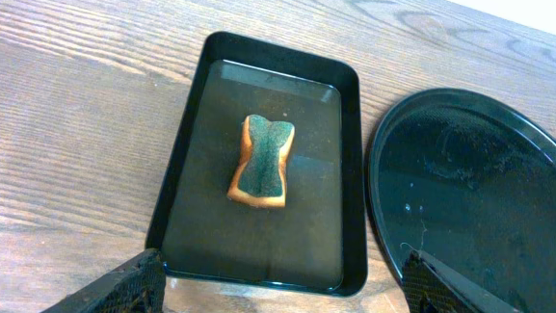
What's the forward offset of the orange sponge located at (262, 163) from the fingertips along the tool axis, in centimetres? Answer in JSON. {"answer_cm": 19.6}
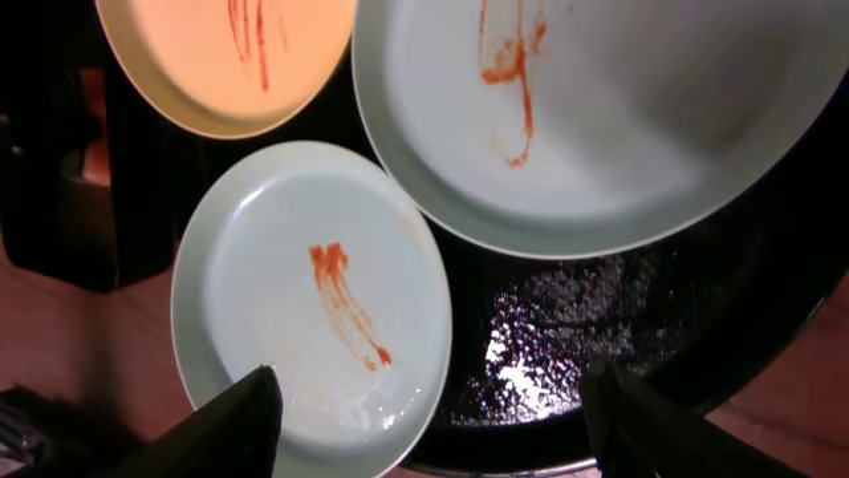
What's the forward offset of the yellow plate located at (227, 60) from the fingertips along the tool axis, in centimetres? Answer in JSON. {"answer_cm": 20.7}
